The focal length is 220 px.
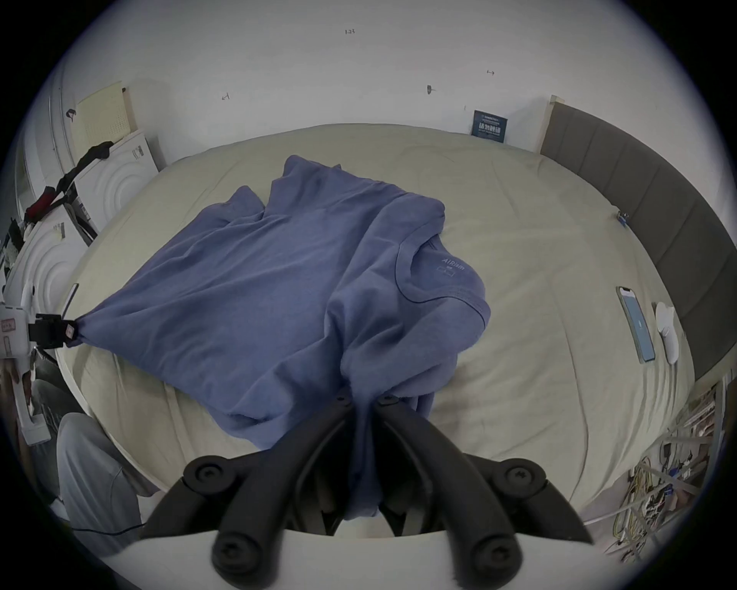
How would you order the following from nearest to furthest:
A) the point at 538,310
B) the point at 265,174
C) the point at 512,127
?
the point at 538,310, the point at 265,174, the point at 512,127

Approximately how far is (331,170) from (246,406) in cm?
32.6

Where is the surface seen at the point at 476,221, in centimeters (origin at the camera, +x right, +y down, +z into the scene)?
(15.2, -10.5, 27.3)

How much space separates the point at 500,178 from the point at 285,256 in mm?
447

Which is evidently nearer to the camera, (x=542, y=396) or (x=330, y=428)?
(x=330, y=428)

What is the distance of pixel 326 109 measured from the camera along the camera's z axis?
0.734m

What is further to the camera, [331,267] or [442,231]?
[442,231]

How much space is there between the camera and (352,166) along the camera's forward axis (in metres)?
0.381

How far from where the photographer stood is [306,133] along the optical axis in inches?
24.97

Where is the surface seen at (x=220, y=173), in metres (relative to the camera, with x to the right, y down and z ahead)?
(-0.403, -0.331, 0.444)

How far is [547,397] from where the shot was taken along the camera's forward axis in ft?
0.449

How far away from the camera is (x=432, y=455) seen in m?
0.054

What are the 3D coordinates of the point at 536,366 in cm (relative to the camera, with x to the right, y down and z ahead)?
(15.4, 6.5, 15.5)

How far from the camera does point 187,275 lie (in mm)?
215

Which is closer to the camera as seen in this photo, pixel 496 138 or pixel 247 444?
pixel 247 444

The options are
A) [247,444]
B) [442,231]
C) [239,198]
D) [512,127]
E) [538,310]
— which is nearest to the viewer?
[247,444]

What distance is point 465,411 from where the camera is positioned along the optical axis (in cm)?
14.1

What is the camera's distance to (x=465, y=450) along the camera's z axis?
0.124m

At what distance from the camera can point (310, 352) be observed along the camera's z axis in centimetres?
14.2

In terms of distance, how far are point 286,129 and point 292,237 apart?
95.0 centimetres

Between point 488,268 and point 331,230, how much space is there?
0.185 m

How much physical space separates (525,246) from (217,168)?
30.67 inches

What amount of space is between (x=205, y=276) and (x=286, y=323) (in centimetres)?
13.5
